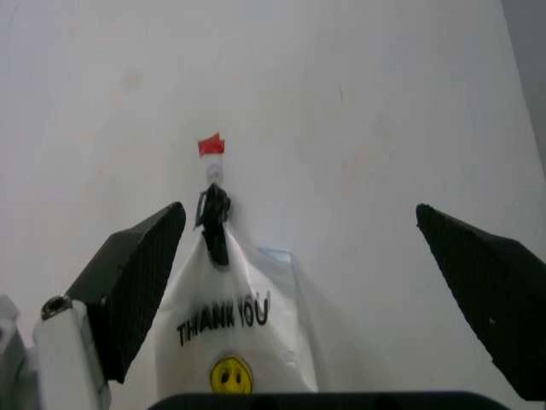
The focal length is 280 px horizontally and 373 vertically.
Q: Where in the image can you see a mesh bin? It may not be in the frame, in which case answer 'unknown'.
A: unknown
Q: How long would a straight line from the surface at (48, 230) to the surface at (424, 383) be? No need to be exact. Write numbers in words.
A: Eighty-six centimetres
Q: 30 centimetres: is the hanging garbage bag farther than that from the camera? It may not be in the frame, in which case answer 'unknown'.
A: Yes
